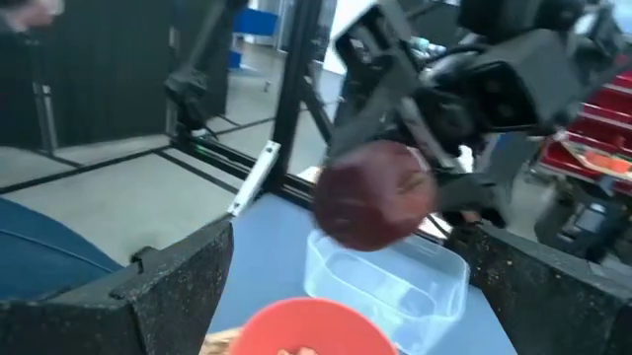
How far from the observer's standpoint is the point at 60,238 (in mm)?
497

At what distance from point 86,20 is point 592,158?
3361mm

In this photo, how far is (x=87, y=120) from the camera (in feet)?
6.702

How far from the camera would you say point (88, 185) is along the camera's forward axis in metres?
1.761

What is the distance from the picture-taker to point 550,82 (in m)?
0.179

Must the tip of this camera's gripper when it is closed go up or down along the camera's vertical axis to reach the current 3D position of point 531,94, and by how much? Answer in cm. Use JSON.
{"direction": "up", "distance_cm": 6.6}

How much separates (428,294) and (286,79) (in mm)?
400

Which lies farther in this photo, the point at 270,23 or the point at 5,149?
the point at 270,23

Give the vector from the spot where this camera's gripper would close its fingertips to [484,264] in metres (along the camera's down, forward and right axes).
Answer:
(0.007, -0.014, 0.040)

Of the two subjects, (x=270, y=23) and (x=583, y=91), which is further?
(x=270, y=23)

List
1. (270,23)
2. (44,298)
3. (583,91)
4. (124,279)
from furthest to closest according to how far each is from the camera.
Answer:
(270,23) > (44,298) > (583,91) > (124,279)

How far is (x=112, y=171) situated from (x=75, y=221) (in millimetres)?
538

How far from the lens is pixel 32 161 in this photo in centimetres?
184.6

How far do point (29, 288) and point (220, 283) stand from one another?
0.475 m

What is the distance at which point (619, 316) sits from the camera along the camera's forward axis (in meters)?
0.057

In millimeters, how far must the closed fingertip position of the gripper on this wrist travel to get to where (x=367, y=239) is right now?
64

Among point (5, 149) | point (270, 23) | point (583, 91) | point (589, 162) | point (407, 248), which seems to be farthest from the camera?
point (270, 23)

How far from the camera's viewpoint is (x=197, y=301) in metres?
0.082

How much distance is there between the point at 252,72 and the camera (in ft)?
14.167

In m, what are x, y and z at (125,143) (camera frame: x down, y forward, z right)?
(-0.261, 2.310, -1.407)

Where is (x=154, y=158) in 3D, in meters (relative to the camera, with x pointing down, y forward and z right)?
(-0.146, 2.217, -1.145)

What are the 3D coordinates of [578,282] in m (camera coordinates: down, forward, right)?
(0.021, 0.065, 0.054)

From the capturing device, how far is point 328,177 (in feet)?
0.566

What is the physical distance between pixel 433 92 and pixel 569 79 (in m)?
0.076

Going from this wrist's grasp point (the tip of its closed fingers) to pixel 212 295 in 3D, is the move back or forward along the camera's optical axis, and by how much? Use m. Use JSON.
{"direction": "back", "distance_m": 0.019}

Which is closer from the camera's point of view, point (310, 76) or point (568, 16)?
point (568, 16)

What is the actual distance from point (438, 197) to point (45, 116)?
7.819 feet
